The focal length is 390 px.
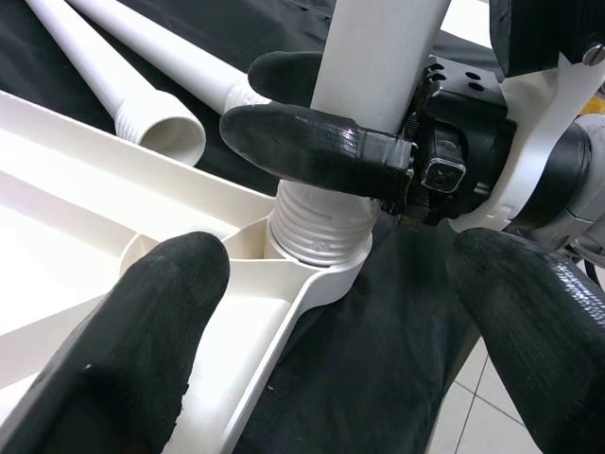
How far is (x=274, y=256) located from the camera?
0.565 feet

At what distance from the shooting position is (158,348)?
0.208 feet

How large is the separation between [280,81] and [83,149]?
0.116 m

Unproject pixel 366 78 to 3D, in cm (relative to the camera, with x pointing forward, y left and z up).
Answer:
(12.4, -1.9, 4.8)

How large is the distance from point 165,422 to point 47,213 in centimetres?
15.8

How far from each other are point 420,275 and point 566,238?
7.0 centimetres

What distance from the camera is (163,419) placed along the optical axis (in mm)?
66

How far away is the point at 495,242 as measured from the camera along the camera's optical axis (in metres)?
0.086

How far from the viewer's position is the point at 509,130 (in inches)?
5.02

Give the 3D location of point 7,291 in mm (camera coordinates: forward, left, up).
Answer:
(162, 127, -28)

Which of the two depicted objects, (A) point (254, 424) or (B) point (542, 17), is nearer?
(B) point (542, 17)

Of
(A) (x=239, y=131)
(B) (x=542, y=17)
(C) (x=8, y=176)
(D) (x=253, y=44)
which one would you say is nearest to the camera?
(B) (x=542, y=17)

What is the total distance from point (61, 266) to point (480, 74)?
19.1cm

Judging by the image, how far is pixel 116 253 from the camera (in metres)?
0.172

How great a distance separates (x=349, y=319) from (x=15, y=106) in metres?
0.211

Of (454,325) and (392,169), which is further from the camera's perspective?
(454,325)

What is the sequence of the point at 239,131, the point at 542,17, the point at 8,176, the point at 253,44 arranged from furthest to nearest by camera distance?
the point at 253,44 > the point at 8,176 > the point at 239,131 > the point at 542,17

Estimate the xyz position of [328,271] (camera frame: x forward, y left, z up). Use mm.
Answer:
(169, -9, -20)

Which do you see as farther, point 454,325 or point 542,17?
point 454,325

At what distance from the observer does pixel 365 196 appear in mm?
133

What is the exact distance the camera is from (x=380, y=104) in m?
0.129

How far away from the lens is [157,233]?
0.624 feet

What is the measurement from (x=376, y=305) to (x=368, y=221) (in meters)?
0.046
